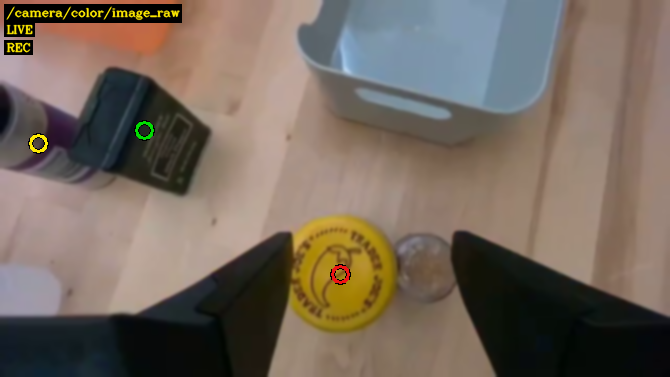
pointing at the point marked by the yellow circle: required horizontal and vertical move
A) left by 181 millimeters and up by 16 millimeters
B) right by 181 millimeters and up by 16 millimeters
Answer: A
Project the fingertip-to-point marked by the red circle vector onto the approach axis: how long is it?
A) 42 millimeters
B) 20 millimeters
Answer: B
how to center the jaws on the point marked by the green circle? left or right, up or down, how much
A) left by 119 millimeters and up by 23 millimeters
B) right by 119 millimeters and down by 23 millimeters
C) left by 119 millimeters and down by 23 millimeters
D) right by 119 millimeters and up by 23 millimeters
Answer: A
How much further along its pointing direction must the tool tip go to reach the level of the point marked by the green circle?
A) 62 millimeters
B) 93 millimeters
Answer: B
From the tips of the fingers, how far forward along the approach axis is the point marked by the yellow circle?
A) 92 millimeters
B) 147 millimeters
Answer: A
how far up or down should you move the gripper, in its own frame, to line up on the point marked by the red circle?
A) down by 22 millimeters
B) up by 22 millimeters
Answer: A
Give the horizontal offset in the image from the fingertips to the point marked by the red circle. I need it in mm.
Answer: left by 9 millimeters
